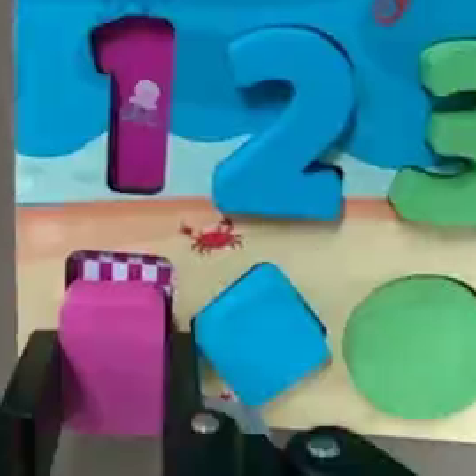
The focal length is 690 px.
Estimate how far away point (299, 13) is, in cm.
13.1
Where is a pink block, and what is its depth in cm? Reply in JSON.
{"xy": [110, 322], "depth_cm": 14.3}
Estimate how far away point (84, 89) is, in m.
0.138
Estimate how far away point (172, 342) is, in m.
0.142
